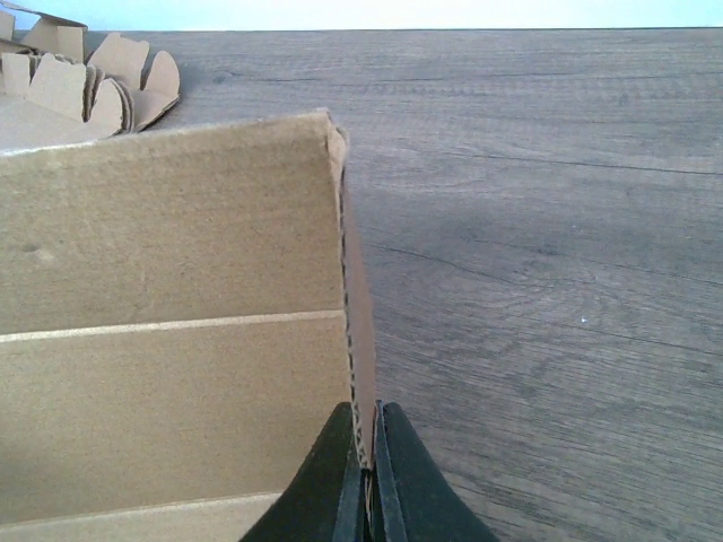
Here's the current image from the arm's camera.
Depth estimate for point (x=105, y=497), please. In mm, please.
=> That's 174 mm.
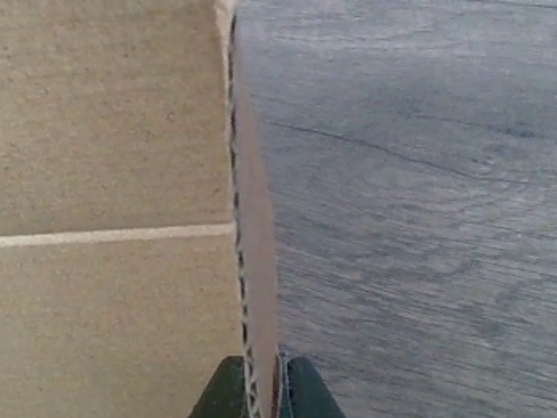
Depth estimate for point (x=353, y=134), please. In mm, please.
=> That's 250 mm.
